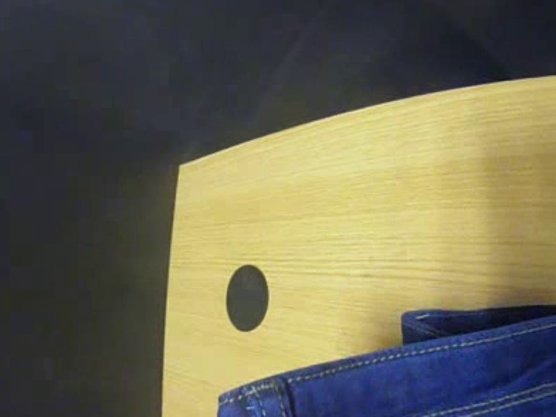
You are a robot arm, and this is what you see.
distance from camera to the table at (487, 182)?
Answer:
0.252 m
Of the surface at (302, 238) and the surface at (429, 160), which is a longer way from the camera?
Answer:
the surface at (302, 238)
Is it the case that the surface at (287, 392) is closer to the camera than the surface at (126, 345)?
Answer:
yes
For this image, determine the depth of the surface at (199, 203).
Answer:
0.508 m
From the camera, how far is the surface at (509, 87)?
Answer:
0.255 m
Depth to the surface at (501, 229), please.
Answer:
0.237 m
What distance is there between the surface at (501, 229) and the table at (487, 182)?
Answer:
0.034 m
